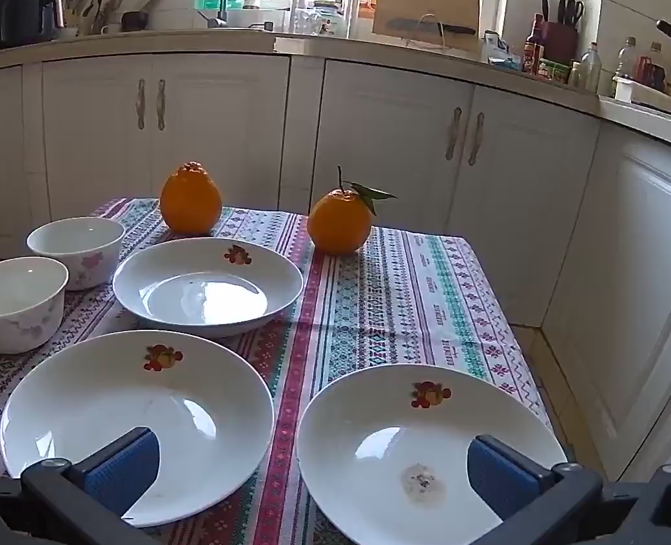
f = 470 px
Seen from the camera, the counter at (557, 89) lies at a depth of 1.081 m.
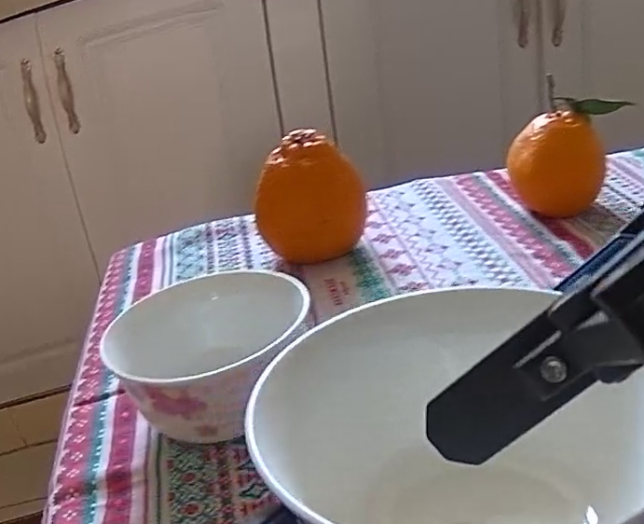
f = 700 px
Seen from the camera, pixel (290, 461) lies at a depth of 0.157 m.
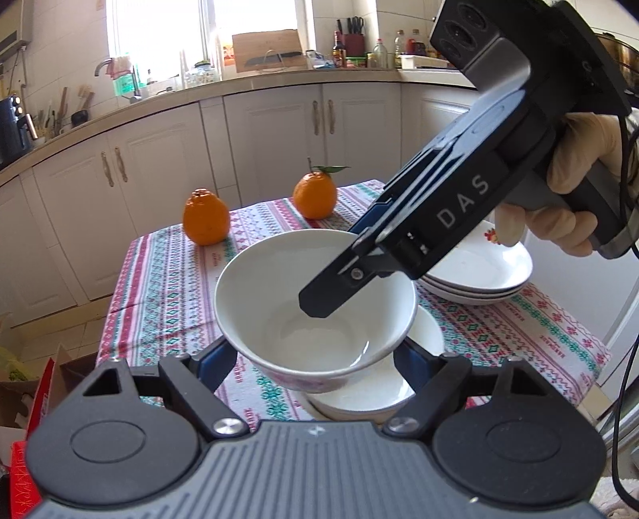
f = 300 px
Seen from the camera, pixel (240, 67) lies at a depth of 1.183 m.
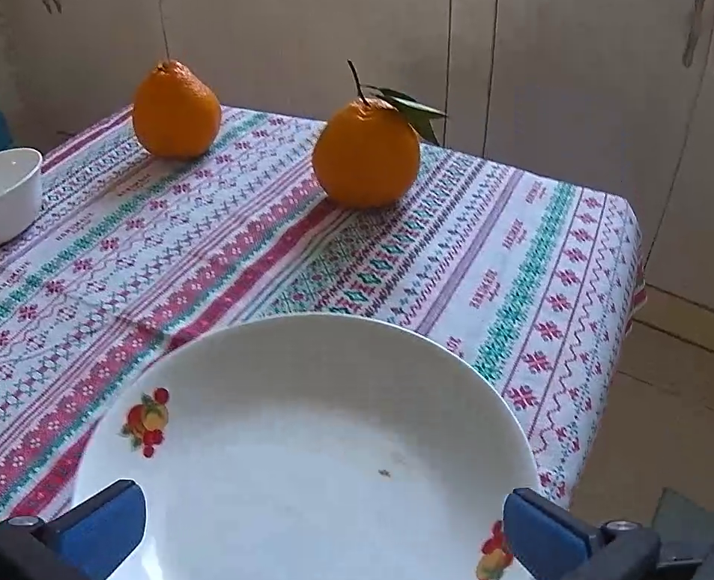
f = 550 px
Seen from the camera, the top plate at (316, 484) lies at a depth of 0.234 m.
